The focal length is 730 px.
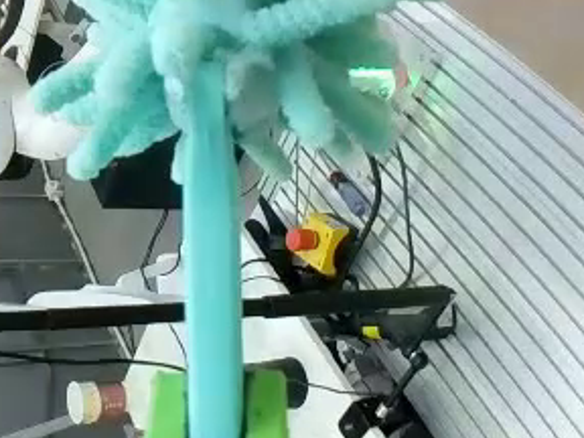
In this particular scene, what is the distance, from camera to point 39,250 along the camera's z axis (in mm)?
4535

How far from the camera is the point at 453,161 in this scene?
0.91 meters

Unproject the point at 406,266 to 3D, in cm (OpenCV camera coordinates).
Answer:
(16.2, 6.6, 101.8)

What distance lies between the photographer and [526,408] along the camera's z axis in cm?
84.0

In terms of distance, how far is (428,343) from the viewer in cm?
97.0

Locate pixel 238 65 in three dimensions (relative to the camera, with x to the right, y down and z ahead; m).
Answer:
(-0.009, -0.027, 0.129)

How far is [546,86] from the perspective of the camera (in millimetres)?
742

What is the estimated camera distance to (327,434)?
1060 mm

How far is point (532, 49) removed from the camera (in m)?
0.76

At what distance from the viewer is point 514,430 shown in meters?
0.85

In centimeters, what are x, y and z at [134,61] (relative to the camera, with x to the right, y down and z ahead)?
(-2.9, -3.0, 13.4)

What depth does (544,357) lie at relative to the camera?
82.3 centimetres
